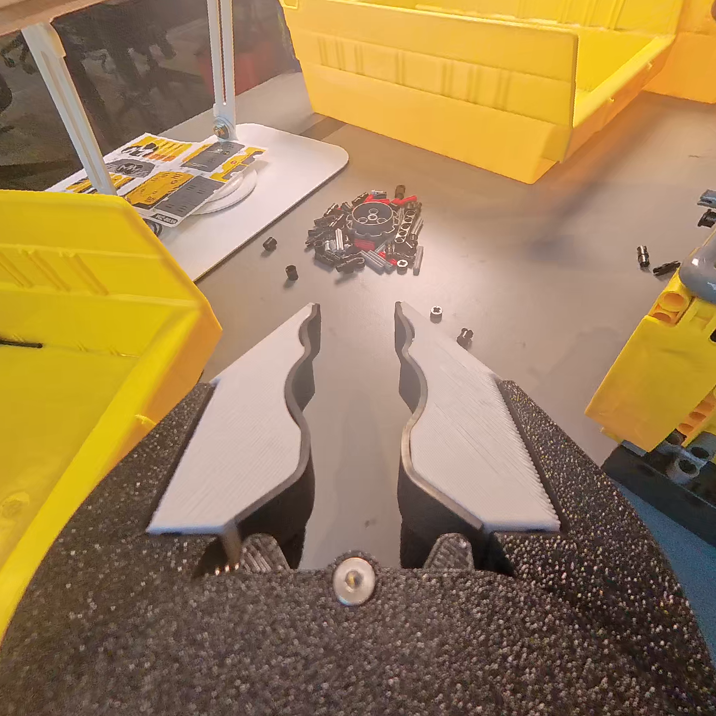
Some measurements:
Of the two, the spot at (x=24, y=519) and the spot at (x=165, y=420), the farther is the spot at (x=24, y=519).
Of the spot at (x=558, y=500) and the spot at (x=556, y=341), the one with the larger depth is the spot at (x=556, y=341).
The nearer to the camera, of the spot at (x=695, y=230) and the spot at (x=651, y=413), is the spot at (x=651, y=413).
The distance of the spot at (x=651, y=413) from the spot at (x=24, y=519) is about 0.267 meters.
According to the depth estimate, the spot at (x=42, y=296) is 0.204 meters from the camera.
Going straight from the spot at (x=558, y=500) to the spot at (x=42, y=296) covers 0.255 meters.
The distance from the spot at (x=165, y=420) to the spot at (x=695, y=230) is 0.337 meters.
